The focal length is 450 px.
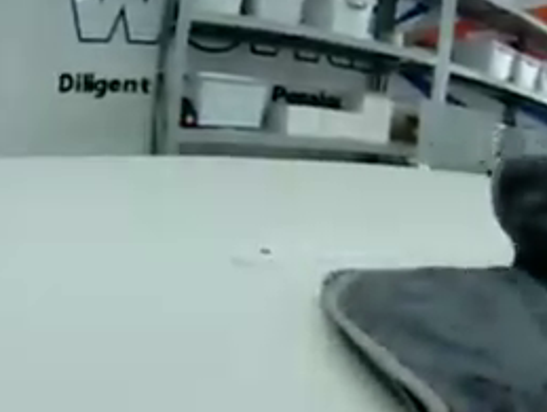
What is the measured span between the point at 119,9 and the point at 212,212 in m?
2.211

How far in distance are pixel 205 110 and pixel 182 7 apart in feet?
1.889

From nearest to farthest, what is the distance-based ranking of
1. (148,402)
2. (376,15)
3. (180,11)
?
(148,402), (180,11), (376,15)

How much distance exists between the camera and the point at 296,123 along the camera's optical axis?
2387 mm

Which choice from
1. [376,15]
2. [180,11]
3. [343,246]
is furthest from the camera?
[376,15]

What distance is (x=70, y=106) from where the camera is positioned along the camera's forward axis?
7.520 ft

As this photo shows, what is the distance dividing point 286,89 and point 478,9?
5.050 ft

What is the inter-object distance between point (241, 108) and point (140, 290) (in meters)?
2.093

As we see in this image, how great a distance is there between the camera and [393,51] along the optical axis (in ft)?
7.602

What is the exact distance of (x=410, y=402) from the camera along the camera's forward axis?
0.192 m

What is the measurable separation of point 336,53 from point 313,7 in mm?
644

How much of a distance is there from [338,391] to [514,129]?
10.592ft

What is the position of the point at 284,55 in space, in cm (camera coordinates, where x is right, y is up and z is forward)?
(5.6, 94.2, 271.1)

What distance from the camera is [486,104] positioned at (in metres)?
3.443

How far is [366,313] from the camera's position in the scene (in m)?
0.258

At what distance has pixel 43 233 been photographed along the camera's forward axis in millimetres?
402

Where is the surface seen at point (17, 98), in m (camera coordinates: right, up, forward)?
(-1.406, 0.613, 2.134)

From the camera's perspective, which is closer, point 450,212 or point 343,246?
point 343,246

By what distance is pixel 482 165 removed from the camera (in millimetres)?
2371

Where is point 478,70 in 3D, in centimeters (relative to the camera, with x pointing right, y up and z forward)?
(138.1, 95.6, 276.0)

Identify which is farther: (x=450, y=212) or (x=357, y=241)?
(x=450, y=212)

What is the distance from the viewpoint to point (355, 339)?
24.3cm

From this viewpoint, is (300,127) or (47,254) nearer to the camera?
(47,254)
